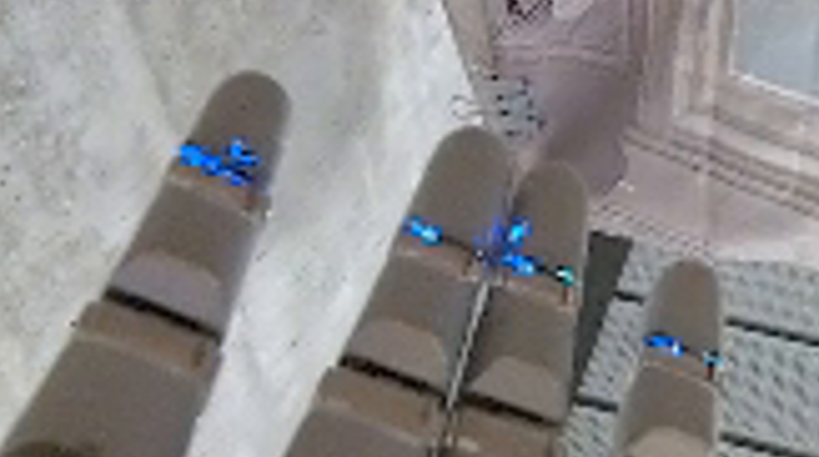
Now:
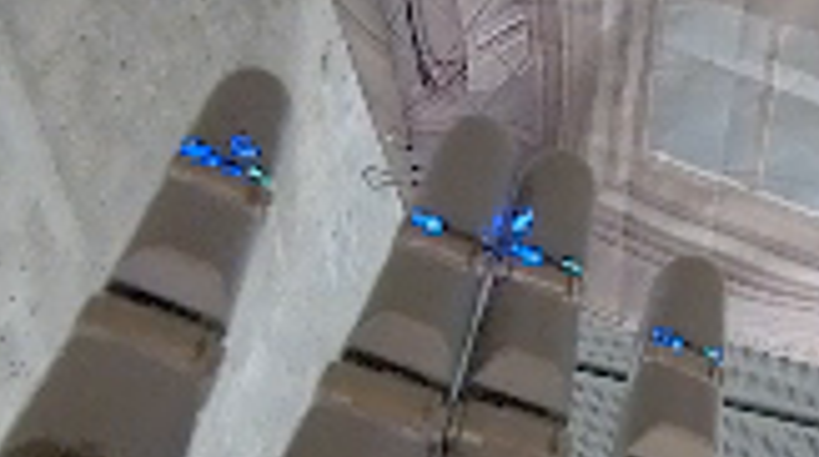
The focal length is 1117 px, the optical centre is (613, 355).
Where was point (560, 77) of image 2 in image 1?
[644, 0]
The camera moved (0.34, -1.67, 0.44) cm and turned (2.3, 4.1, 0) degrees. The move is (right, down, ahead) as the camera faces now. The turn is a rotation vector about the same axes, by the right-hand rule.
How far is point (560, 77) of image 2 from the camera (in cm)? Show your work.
Match in image 1: (644, 0)
Lens distortion: small, but non-square pixels can throw off triangulation
Depth ≈ 78.9 cm
